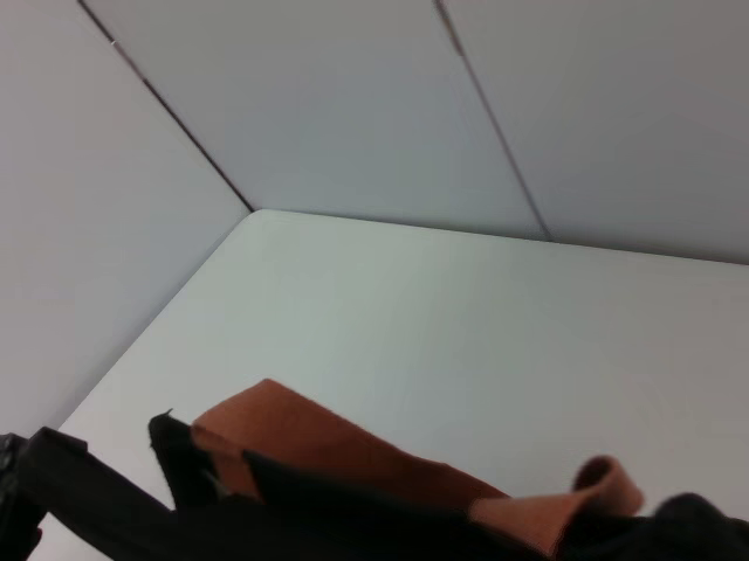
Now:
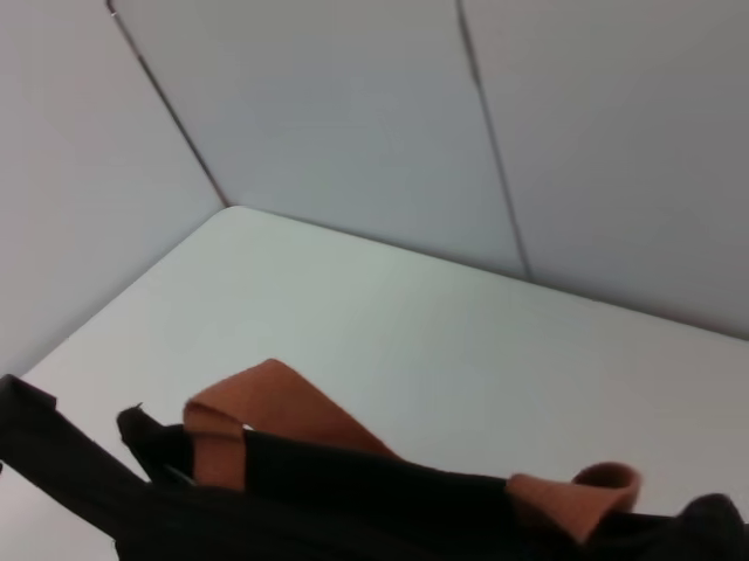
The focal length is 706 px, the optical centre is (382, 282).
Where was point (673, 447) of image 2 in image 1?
[701, 384]
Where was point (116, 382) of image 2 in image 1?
[165, 393]
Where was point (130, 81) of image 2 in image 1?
[140, 104]
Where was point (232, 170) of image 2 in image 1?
[249, 175]
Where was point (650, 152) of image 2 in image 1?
[635, 91]
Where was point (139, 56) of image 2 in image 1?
[145, 79]
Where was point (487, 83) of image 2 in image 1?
[466, 49]
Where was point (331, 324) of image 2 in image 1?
[358, 310]
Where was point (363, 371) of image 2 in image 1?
[392, 351]
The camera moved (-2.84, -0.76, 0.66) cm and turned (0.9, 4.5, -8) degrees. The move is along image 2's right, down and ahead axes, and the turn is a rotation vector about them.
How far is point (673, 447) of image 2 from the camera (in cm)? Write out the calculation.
In image 1: (701, 384)
Lens distortion: small
Without the rotation = (701, 384) rotated by (-0.9, -4.5, 8) degrees = (620, 430)
Disparity in x = 620 - 673 = -53 px
Pixels from centre = 620 - 382 = 238 px
Depth = (focal length * move right - pixels from centre * move ahead) / disparity = (706 * (-2.84) - 238 * 0.66) / (-53) = (-2005.04 - 157.08) / (-53) = -2162.12 / (-53) = 40.8 cm
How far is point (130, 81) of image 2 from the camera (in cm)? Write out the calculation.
In image 1: (140, 104)
Lens distortion: small
Without the rotation = (140, 104) rotated by (-0.9, -4.5, 8) degrees = (105, 74)
Disparity in x = 105 - 130 = -25 px
Pixels from centre = 105 - 382 = -277 px
Depth = (focal length * move right - pixels from centre * move ahead) / disparity = (706 * (-2.84) - (-277) * 0.66) / (-25) = (-2005.04 - (-182.82)) / (-25) = -1822.22 / (-25) = 72.9 cm
